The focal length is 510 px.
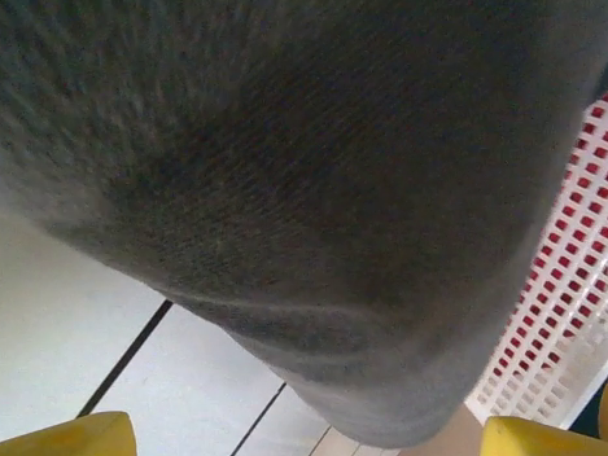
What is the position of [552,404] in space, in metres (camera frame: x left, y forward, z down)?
(-0.174, 0.352, 0.124)

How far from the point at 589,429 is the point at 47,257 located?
646 mm

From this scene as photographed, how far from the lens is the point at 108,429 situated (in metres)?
0.081

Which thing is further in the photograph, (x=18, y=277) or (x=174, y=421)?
(x=174, y=421)

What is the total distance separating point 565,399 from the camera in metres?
0.343

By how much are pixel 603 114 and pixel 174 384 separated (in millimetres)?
310

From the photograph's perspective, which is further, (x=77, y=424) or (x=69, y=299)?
(x=69, y=299)

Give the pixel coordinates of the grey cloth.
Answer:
(278, 132)

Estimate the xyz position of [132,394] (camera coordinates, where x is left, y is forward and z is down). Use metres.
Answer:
(0.048, 0.140, 0.046)

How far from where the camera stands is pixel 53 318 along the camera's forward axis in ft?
0.347

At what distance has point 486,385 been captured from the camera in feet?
1.323

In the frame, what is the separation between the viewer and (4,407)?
10.7 cm

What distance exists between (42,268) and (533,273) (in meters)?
0.345

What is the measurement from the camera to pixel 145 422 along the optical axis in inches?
5.96

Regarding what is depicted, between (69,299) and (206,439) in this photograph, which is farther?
(206,439)

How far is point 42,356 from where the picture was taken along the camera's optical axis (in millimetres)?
109

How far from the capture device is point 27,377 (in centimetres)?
10.8

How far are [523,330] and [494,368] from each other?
0.041 meters
